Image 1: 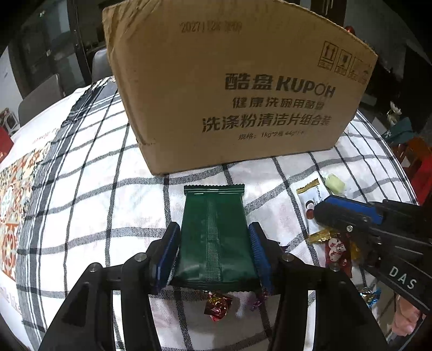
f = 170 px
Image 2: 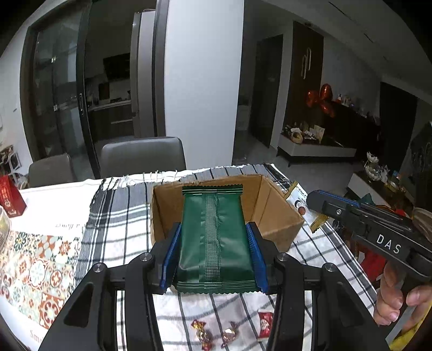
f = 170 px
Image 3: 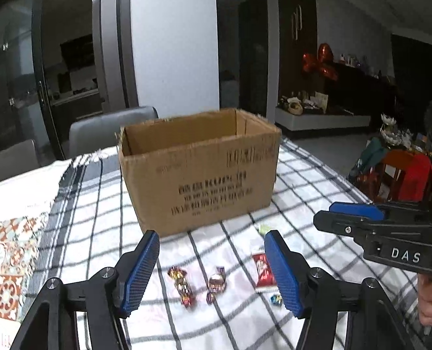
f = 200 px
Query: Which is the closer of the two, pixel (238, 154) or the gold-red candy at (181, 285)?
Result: The gold-red candy at (181, 285).
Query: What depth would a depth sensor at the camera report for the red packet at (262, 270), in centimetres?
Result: 23.8 centimeters.
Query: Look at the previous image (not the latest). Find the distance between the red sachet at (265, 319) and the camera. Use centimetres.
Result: 20.6 centimeters.
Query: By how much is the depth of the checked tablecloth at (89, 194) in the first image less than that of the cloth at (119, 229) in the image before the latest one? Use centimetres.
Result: 22.8 centimeters.
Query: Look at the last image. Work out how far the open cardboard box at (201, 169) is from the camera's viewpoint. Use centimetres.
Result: 26.5 centimeters.
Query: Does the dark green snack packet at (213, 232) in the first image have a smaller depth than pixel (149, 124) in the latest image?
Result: Yes.
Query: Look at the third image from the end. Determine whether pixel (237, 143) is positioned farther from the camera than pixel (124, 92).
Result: Yes.
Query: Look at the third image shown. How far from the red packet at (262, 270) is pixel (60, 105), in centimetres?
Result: 363.6 centimeters.
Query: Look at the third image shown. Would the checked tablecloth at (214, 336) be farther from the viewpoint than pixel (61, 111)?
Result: No.
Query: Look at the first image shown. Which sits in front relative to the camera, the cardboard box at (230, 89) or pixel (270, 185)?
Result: The cardboard box at (230, 89).
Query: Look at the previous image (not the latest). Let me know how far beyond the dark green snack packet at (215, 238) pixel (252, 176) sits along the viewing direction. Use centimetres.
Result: 23.4 centimeters.
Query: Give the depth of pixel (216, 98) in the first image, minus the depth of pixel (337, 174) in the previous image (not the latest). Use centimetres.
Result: -210.6 centimeters.
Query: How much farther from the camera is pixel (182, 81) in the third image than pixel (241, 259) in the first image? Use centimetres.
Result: 119.8 centimeters.
